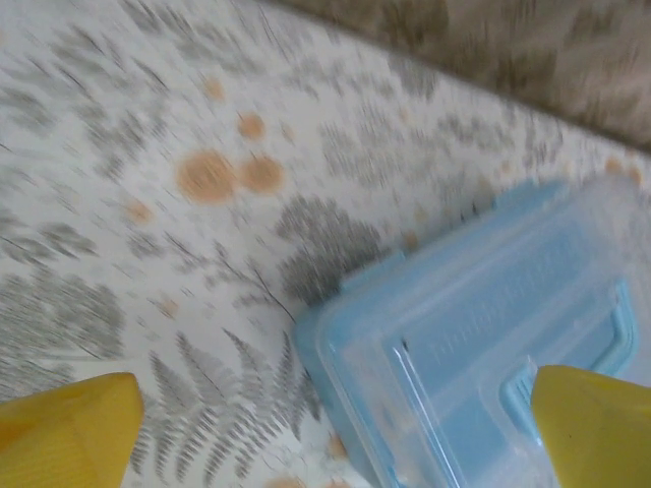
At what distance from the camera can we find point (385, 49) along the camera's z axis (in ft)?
1.233

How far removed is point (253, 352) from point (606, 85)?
1.522 ft

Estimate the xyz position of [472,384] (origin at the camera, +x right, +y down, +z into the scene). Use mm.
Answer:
(75, 74, 207)

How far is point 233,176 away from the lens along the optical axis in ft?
0.964

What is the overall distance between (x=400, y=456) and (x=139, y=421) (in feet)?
0.528

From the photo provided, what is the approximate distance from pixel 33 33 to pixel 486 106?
0.394 meters

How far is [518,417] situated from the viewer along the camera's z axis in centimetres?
20.7

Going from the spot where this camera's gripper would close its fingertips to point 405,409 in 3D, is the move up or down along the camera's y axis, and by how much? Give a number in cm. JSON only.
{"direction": "down", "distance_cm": 5.0}

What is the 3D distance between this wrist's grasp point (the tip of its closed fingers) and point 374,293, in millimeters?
130

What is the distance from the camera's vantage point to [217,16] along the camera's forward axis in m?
0.307

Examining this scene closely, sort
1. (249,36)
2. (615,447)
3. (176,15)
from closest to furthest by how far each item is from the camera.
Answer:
(615,447)
(176,15)
(249,36)

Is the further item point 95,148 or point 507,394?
point 95,148

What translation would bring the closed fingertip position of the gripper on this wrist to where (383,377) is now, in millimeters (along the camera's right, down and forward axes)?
(27, 35, 112)

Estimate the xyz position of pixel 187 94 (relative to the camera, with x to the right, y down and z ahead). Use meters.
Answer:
(-0.104, -0.110, 0.289)

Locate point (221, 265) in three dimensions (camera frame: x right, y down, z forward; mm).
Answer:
(-76, 15, 281)

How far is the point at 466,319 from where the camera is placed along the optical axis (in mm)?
214

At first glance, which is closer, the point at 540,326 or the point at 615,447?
the point at 615,447

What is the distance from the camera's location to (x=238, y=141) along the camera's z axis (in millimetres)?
299

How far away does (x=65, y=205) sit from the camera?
246 millimetres

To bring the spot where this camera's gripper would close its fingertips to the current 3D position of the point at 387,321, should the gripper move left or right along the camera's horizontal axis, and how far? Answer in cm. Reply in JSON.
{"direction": "right", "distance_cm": 2.8}

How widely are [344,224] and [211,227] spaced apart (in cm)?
10.6

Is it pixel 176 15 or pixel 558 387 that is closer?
pixel 558 387

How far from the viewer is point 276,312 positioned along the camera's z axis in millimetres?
292

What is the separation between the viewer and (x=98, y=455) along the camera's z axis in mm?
79

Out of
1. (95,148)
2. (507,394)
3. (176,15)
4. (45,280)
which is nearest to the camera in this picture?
(507,394)

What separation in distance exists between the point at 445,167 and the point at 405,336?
8.94 inches

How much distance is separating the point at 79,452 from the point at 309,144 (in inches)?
11.00
